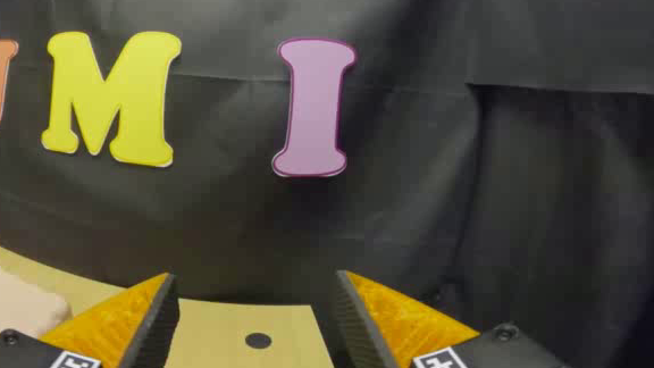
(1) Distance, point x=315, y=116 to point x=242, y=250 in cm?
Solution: 36.8
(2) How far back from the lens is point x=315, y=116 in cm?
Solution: 75.3
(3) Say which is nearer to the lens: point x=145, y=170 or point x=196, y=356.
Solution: point x=196, y=356
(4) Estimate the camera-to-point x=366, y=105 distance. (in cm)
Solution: 78.5
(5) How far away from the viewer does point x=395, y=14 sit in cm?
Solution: 75.6
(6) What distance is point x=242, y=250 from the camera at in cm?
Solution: 80.7
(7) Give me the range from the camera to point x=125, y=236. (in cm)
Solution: 75.6
